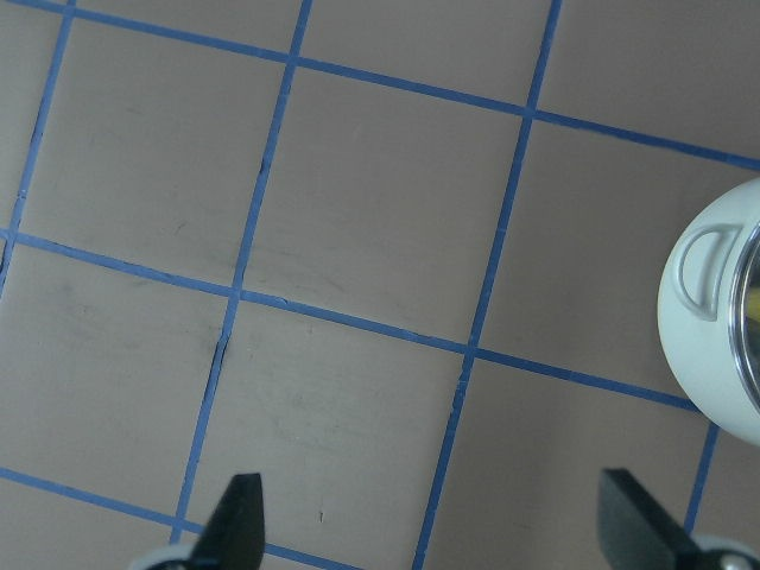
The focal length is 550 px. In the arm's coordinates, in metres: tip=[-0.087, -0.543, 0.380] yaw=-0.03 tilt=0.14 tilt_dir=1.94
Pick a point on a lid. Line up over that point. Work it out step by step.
Lid: at (738, 321)
Where the gripper would land: (418, 354)
Offset right in the image ~ 0.230 m
Offset up in the image ~ 0.036 m
Image right, in the arm's axes = (cos(yaw), sin(yaw)) = (cos(-0.03), sin(-0.03)) = (1.000, -0.030)
Image up, in the arm's axes = (-sin(yaw), cos(yaw)) = (0.030, 1.000)
Move = offset right * image right + offset up * image up = 0.230 * (1.000, -0.030) + 0.036 * (0.030, 1.000) = (0.231, 0.029) m
Goal = tip + move = (-0.087, -0.543) + (0.231, 0.029) = (0.144, -0.514) m
Distance to move = sqrt(0.231**2 + 0.029**2) = 0.233 m
Already lined up (within 0.02 m)? 0.233 >= 0.02, so no
